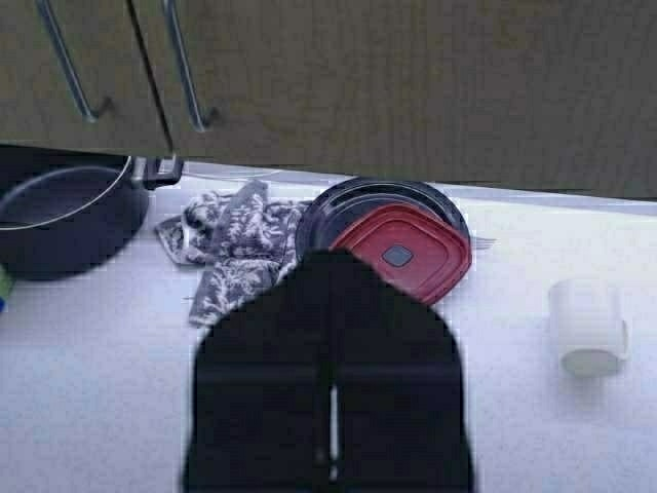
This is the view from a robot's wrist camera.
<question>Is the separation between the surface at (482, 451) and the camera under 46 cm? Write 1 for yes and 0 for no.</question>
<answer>0</answer>
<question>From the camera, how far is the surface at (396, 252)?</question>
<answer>74.6 cm.</answer>
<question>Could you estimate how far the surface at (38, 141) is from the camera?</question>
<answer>39.7 cm.</answer>
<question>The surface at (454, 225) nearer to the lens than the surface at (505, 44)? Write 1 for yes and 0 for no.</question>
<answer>0</answer>
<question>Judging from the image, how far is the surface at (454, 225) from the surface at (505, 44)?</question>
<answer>47.6 cm.</answer>
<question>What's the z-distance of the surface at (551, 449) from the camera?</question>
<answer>61.0 cm.</answer>
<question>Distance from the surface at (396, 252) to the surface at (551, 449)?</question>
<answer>26.2 cm.</answer>
